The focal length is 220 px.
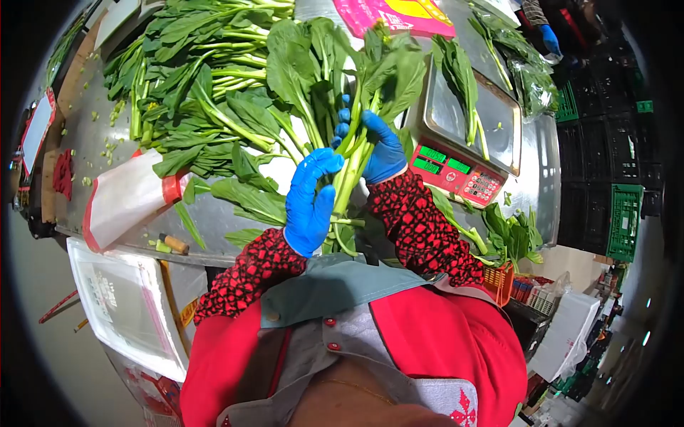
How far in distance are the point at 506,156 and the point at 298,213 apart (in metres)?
0.50

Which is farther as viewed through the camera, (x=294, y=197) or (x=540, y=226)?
(x=540, y=226)

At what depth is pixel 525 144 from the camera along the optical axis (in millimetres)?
548

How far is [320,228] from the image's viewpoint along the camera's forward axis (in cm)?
27.3

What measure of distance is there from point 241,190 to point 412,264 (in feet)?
1.14

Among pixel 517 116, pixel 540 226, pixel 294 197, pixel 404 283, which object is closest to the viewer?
pixel 404 283

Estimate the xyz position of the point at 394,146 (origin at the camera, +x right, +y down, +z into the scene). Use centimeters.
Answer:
(6.7, -8.2, 27.5)

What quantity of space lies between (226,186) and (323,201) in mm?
249

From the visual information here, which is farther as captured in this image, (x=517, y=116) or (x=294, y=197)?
(x=517, y=116)

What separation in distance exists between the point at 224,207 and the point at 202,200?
0.06 m

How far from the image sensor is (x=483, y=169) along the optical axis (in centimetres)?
43.6

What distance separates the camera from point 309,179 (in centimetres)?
26.8

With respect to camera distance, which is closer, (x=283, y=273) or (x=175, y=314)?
(x=283, y=273)

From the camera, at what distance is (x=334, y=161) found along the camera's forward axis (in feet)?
0.91

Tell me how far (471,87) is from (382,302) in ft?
1.48

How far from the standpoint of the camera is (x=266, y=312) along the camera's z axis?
216 millimetres

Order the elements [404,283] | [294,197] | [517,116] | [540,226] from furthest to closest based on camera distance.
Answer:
[540,226]
[517,116]
[294,197]
[404,283]

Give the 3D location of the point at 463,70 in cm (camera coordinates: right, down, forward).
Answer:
(25.4, -29.0, 34.0)

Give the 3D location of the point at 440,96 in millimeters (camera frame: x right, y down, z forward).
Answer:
(203, -235, 381)

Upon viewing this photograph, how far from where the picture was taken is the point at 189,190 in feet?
1.32

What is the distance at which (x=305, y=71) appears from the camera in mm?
381

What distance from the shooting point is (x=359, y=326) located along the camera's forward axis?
0.20 m

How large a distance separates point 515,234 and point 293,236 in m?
0.59
